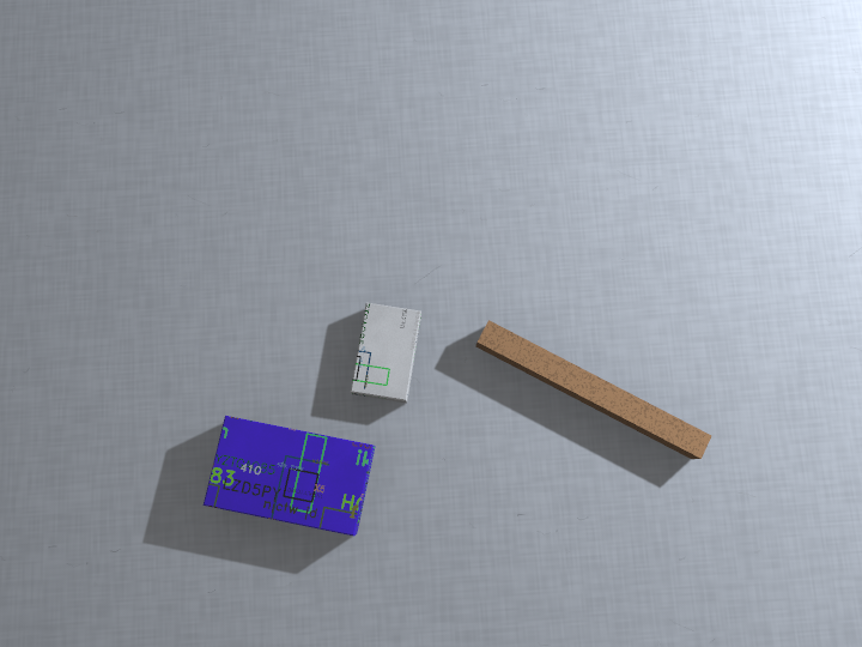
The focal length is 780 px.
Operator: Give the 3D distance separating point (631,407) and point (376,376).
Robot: 15.4 centimetres
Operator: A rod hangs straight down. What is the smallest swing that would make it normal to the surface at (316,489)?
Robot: 0 deg
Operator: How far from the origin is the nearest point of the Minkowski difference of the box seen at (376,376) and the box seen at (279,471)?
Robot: 2.8 centimetres
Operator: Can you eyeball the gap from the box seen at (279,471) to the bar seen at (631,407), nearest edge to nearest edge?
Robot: 8.8 centimetres
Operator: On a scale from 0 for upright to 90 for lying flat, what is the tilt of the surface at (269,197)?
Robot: 90 deg
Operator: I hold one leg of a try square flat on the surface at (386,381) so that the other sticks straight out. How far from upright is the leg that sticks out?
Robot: 0 deg
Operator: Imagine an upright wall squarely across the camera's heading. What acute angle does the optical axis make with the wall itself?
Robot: 11 deg
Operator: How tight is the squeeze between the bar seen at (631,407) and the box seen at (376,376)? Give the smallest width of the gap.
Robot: 3.7 centimetres
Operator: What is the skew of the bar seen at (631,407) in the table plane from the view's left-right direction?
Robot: 28 deg
